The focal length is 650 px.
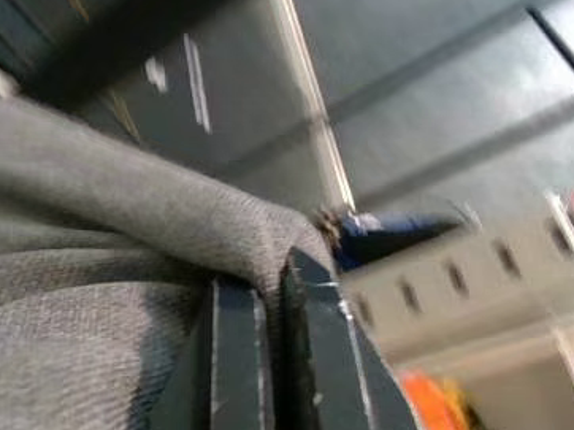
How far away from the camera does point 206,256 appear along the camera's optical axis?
0.100m

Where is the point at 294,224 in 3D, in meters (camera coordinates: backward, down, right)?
(-0.109, 0.002, 0.001)

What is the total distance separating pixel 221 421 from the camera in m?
0.067

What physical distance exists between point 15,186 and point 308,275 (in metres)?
0.074

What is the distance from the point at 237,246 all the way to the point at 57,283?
0.101 feet

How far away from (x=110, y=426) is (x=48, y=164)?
0.266ft

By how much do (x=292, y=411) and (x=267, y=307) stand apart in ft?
0.064

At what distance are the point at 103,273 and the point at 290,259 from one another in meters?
0.032

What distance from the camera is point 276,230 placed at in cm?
10.4

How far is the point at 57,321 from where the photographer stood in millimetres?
85

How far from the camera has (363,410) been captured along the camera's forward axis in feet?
0.234

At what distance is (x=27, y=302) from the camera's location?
0.091m

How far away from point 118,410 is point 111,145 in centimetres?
8.3

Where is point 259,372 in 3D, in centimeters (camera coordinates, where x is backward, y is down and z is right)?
(-7.4, 1.8, -0.3)

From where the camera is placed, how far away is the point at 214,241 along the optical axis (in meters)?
0.100

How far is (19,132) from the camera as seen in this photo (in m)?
0.156

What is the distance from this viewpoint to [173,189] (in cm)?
11.6

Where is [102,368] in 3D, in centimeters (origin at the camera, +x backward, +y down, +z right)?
(-7.9, 1.9, -2.3)
